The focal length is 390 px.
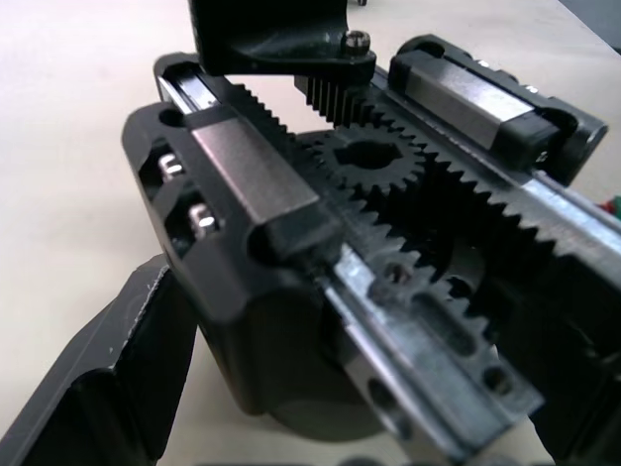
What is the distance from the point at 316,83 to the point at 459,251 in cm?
4.4

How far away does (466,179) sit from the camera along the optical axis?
0.203ft

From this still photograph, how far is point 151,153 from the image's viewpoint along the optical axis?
62mm

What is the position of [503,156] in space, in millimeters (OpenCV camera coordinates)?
(31, -12, 64)

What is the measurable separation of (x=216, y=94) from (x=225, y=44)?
0.033 feet

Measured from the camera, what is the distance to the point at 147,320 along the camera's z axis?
6.5cm

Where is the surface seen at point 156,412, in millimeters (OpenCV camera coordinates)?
(-27, 31, 68)

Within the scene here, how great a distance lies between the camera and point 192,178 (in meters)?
0.06

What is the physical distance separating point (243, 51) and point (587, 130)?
0.06 m

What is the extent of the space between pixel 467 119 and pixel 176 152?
49 millimetres

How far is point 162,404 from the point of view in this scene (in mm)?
69

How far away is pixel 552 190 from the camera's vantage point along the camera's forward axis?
0.06 metres

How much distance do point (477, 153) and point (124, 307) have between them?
65 mm

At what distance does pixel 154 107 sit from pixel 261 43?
0.073ft

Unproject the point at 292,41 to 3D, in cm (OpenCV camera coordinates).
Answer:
(-0.3, -3.4, 7.0)

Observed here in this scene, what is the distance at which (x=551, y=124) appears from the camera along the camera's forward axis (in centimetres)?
6.3

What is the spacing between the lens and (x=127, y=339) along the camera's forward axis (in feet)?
0.20

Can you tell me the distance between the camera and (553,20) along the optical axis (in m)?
0.24
